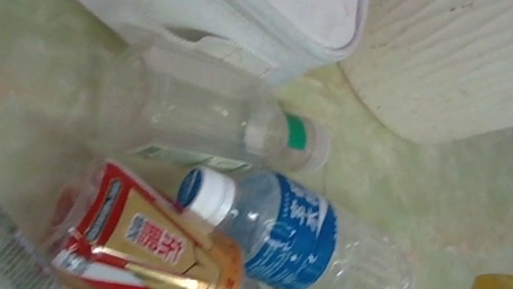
Quick one: lateral offset from the jaws to the white-capped bottle near [172, 105]? Answer in mm.
Left by 21 mm.
gripper pushed 220 mm where it points... still short of the white-capped bottle near [172, 105]? (Y/N)
N.
